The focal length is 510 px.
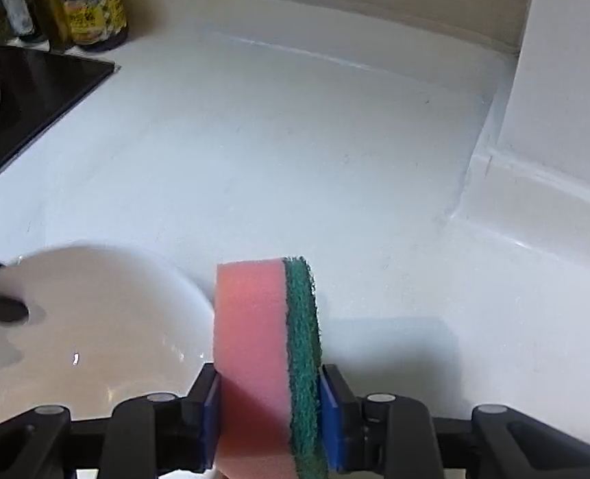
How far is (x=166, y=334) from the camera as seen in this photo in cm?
24.9

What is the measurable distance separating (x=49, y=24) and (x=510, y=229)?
0.495m

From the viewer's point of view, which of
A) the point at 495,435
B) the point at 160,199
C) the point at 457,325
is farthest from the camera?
the point at 160,199

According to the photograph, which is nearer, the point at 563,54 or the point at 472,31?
the point at 563,54

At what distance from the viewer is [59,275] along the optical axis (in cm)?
24.0

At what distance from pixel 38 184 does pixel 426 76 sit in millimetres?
341

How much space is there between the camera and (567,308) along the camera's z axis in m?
0.283

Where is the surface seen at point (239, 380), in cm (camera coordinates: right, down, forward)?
(-1.5, 3.9, 13.6)

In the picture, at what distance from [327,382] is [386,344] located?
6.22 inches

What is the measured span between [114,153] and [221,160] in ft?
0.299

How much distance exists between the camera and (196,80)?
450mm

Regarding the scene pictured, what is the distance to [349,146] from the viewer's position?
15.01 inches

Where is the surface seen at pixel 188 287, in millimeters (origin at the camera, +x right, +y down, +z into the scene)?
(-48, 22, 229)

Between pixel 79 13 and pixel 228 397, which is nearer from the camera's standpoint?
pixel 228 397

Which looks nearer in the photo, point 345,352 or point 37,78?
point 345,352

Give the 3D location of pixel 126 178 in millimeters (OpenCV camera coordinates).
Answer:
(-127, -47, 371)

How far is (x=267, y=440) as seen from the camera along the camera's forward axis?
0.421ft

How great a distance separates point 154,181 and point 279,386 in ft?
0.872

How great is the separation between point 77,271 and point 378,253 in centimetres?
17.8

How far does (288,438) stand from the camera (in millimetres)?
128

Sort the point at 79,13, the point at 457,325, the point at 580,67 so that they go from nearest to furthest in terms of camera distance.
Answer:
the point at 580,67, the point at 457,325, the point at 79,13

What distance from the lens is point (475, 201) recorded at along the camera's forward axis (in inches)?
12.64

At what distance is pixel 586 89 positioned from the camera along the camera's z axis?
237 millimetres
